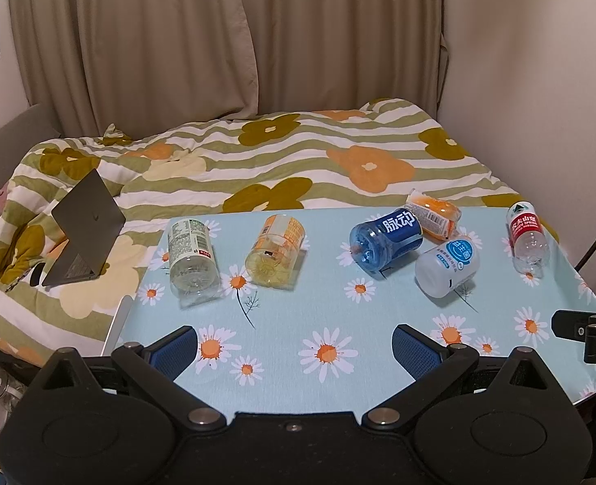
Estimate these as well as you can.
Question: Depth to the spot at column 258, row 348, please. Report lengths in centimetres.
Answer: 32.7 centimetres

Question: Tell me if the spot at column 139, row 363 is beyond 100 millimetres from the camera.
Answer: no

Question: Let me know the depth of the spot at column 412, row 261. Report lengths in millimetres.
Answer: 415 millimetres

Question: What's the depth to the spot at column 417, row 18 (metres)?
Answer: 1.112 metres

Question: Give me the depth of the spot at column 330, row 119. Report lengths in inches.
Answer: 50.2 inches

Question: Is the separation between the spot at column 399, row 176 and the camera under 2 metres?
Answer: yes

